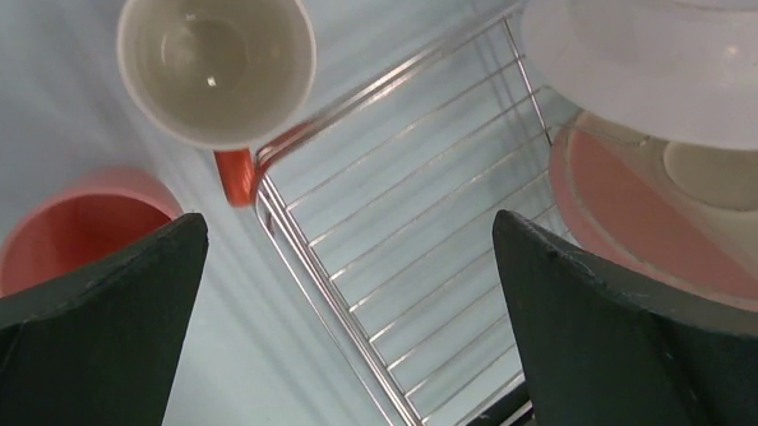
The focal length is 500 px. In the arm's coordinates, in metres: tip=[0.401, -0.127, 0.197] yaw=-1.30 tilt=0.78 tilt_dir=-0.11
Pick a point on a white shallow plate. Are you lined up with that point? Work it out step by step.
White shallow plate: pixel (643, 35)
Where the gripper would land if lowered straight down: (252, 149)
Gap right in the image: about 0.183 m
Gap up in the image: about 0.065 m
Image right, in the arm's axes = (cos(yaw), sin(yaw)) = (cos(-1.30), sin(-1.30)) = (0.267, -0.964)
Image up, in the arm's axes = (-sin(yaw), cos(yaw)) = (0.964, 0.267)
Move = gap right * image right + gap up * image up = 0.183 * (0.267, -0.964) + 0.065 * (0.964, 0.267) = (0.112, -0.159) m
New position = tip + move = (0.401, -0.127) + (0.112, -0.159) = (0.513, -0.286) m
Length of the move = sqrt(0.112^2 + (-0.159)^2) = 0.194 m
Lined up (within 0.02 m)? 0.194 >= 0.02, so no
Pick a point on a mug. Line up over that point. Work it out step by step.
Mug: pixel (217, 40)
Where the gripper would land if lowered straight down: (252, 149)
Gap right in the image: about -0.019 m
Gap up in the image: about 0.069 m
Image right, in the arm's axes = (cos(yaw), sin(yaw)) = (cos(-1.30), sin(-1.30)) = (0.267, -0.964)
Image up, in the arm's axes = (-sin(yaw), cos(yaw)) = (0.964, 0.267)
Move = gap right * image right + gap up * image up = -0.019 * (0.267, -0.964) + 0.069 * (0.964, 0.267) = (0.061, 0.037) m
New position = tip + move = (0.401, -0.127) + (0.061, 0.037) = (0.462, -0.090) m
Length of the move = sqrt(0.061^2 + 0.037^2) = 0.071 m
Lined up to begin with (within 0.02 m)? 0.071 >= 0.02, so no
